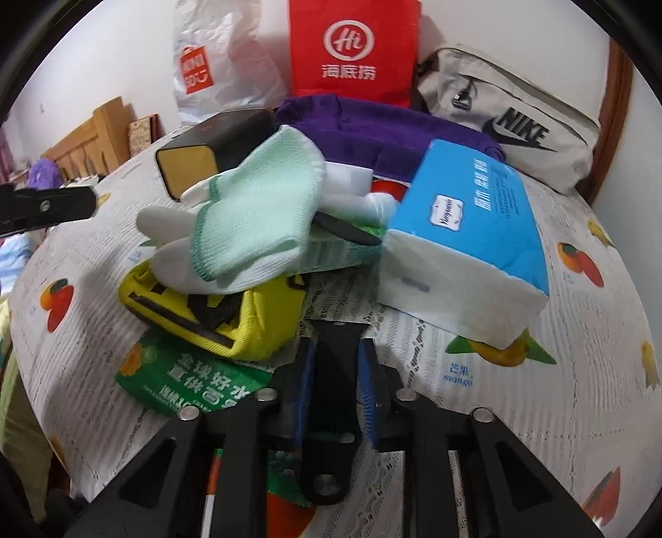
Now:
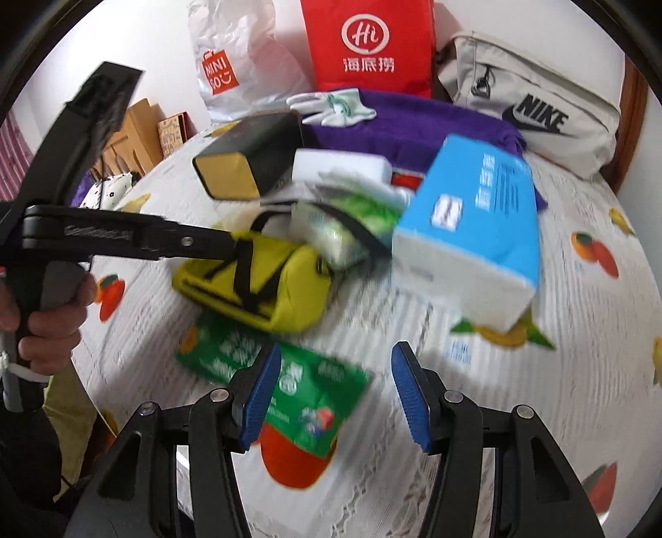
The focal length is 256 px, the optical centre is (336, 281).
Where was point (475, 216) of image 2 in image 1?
[477, 218]
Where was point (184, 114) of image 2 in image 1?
[156, 116]
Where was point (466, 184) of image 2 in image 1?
[461, 186]
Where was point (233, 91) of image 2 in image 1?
[207, 90]
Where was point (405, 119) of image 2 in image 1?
[381, 128]
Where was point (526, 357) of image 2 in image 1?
[528, 372]
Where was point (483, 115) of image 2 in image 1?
[463, 127]
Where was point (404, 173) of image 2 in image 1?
[384, 179]
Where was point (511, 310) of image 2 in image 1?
[517, 322]
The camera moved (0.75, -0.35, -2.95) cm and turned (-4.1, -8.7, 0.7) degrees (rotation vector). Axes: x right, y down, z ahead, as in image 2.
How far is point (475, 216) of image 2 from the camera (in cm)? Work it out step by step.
Same point in image 1: (477, 218)
Lens distortion: too large to triangulate
Depth ≈ 12.6 cm
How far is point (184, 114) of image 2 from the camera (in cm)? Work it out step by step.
Same point in image 1: (156, 116)
Lens distortion: too large to triangulate
Depth ≈ 63.5 cm
